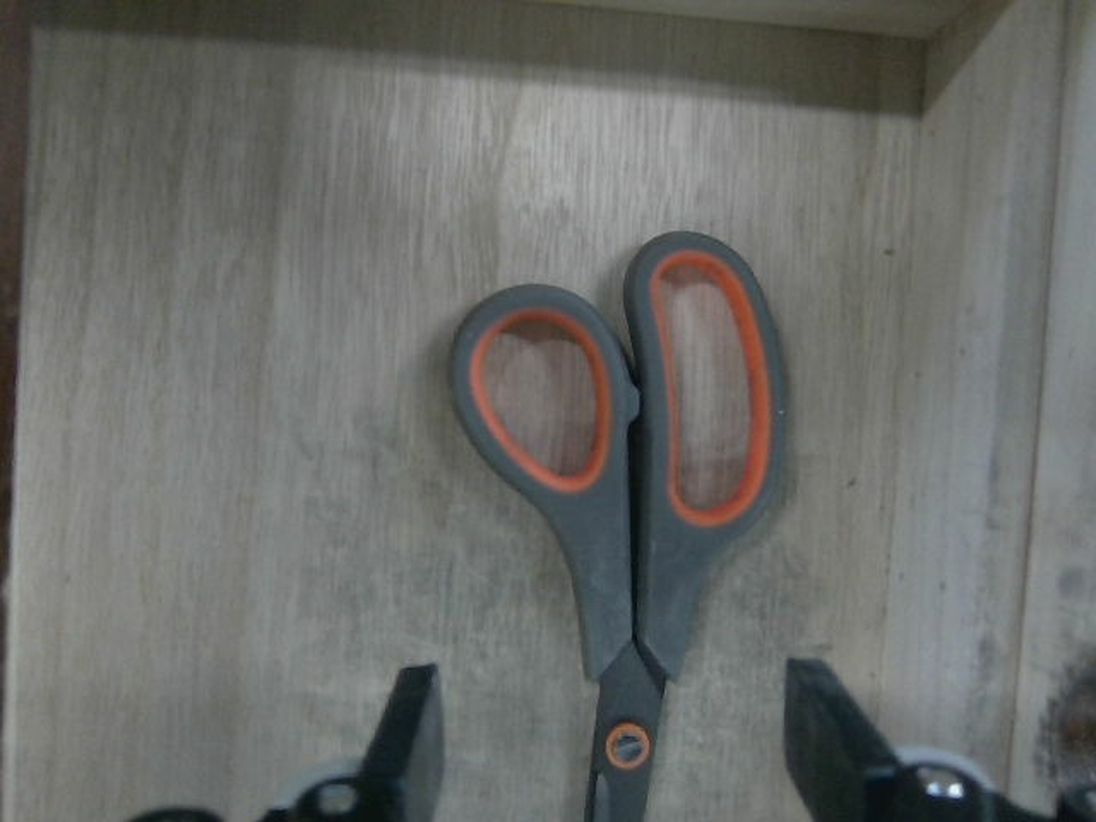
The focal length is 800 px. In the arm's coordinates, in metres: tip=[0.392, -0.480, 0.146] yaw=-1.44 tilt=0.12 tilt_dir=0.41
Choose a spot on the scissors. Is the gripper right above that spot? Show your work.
Scissors: at (641, 547)
Going straight down, the gripper lands at: (607, 663)
Error right in the picture: about 0.009 m
Error up in the picture: about 0.027 m
Picture right, in the arm's axes = (cos(yaw), sin(yaw)) = (cos(-1.44), sin(-1.44)) = (0.130, -0.991)
Picture up, in the arm's axes = (-sin(yaw), cos(yaw)) = (0.991, 0.130)
Move = error right * picture right + error up * picture up = 0.009 * (0.130, -0.991) + 0.027 * (0.991, 0.130) = (0.028, -0.005) m
Target = tip + move = (0.392, -0.480) + (0.028, -0.005) = (0.420, -0.485) m
Distance to move = sqrt(0.028^2 + (-0.005)^2) = 0.028 m
Lined up (within 0.02 m)? 0.028 >= 0.02, so no
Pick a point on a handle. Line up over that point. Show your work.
Handle: at (682, 535)
Going straight down, the gripper lands at: (607, 663)
Error right in the picture: about 0.018 m
Error up in the picture: about 0.030 m
Picture right, in the arm's axes = (cos(yaw), sin(yaw)) = (cos(-1.44), sin(-1.44)) = (0.130, -0.991)
Picture up, in the arm's axes = (-sin(yaw), cos(yaw)) = (0.991, 0.130)
Move = error right * picture right + error up * picture up = 0.018 * (0.130, -0.991) + 0.030 * (0.991, 0.130) = (0.032, -0.014) m
Target = tip + move = (0.392, -0.480) + (0.032, -0.014) = (0.424, -0.494) m
Distance to move = sqrt(0.032^2 + (-0.014)^2) = 0.035 m
Already lined up (within 0.02 m)? 0.035 >= 0.02, so no
